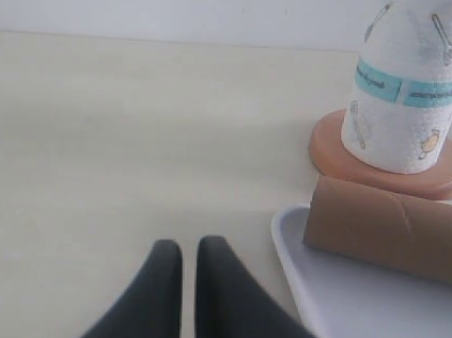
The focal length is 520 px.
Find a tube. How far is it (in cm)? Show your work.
Location: (416, 237)
Edges: (416, 274), (434, 202)
Size in pixels = √((434 - 416)² + (274 - 202)²) = 74 px
Real size ≈ 4.9 cm
Depth = focal length · real size / size in pixels = 520 · 4.9 / 74 = 34.4 cm
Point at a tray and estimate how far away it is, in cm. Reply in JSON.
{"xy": [362, 323], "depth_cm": 32.5}
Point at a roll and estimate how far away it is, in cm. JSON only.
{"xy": [421, 67], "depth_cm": 36.5}
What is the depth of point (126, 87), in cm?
57.0
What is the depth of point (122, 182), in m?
0.429
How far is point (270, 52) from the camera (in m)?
0.676
